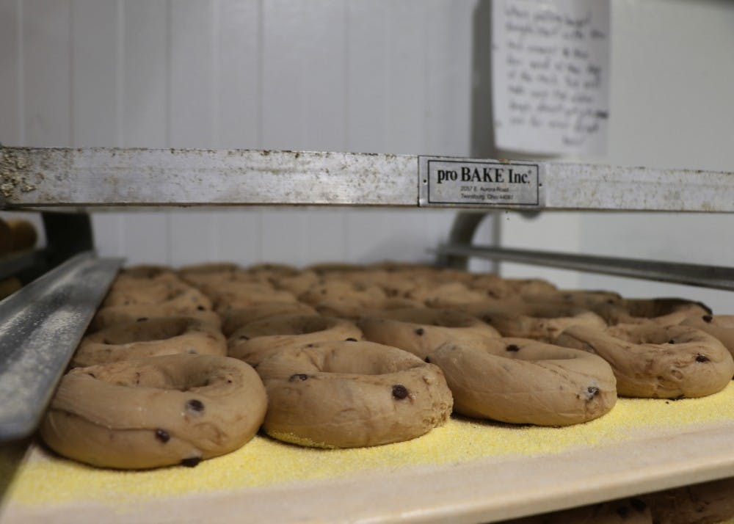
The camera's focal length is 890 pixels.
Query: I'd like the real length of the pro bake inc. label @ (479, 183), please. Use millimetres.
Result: ~63mm
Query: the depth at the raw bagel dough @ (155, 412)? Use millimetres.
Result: ~381mm
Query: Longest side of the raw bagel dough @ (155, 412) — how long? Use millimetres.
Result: ~97mm
